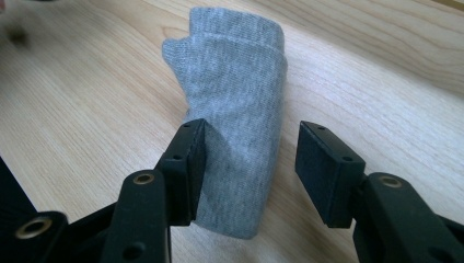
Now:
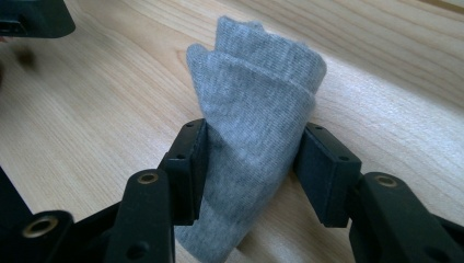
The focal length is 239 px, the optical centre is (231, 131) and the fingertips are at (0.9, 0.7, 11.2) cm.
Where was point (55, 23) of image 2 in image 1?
out of view
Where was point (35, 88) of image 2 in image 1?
[26, 62]
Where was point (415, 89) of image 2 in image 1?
[371, 56]
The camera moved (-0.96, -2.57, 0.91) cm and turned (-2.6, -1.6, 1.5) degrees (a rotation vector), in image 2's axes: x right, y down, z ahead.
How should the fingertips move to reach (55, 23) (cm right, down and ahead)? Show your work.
In image 1: out of view, so can't triangulate
Depth by eye ≈ 12.0 cm
Right of the camera ≈ -9.0 cm
Down from the camera ≈ -5.5 cm
From the fingertips = (right, down, depth) − fingertips = (-9.0, -5.5, 12.0) − (0.9, 0.7, 11.2) = (-9.9, -6.2, 0.8) cm
Is that point where the fingertips would close? no
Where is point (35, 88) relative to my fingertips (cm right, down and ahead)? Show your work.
In image 1: (26, 62)
Lens distortion: small
With the camera's turn undone = (26, 62) rotated by (2.6, 1.6, -1.5) degrees = (33, 57)
Disparity in y = 57 − 88 = -31 px
Pixels from centre = 57 − 131 = -74 px
Depth = (focal length × move down − pixels from centre × move ahead) ÷ disparity = (239 × (-2.57) − (-74) × 0.91) ÷ (-31) = (-614.23 − (-67.34)) ÷ (-31) = -546.89 ÷ (-31) = 17.6 cm
Right of the camera ≈ -14.6 cm
Down from the camera ≈ -3.2 cm
From the fingertips = (right, down, depth) − fingertips = (-14.6, -3.2, 17.6) − (0.9, 0.7, 11.2) = (-15.5, -3.9, 6.4) cm
Is that point where the fingertips would close? no
